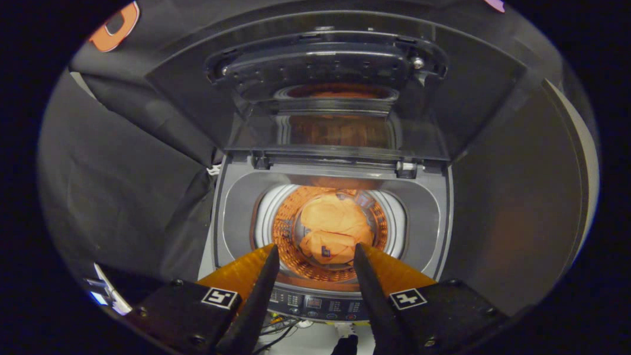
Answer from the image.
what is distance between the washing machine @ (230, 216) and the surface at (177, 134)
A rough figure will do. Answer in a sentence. The washing machine @ (230, 216) and the surface at (177, 134) sit about 74 cm from each other.
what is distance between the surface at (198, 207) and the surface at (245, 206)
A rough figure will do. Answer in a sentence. The surface at (198, 207) and the surface at (245, 206) sit about 99 cm from each other.
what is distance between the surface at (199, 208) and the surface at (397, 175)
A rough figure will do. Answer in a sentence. The surface at (199, 208) and the surface at (397, 175) sit about 120 cm from each other.
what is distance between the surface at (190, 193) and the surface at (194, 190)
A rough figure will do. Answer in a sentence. The surface at (190, 193) and the surface at (194, 190) sit about 4 cm from each other.
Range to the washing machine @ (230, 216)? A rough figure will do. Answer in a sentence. The distance from the camera to the washing machine @ (230, 216) is 27 cm.
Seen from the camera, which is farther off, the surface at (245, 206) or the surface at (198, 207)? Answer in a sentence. Between the surface at (245, 206) and the surface at (198, 207), the greater distance from the camera belongs to the surface at (198, 207).
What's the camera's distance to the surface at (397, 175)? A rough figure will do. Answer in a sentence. The surface at (397, 175) lies at roughly 23 cm from the camera.
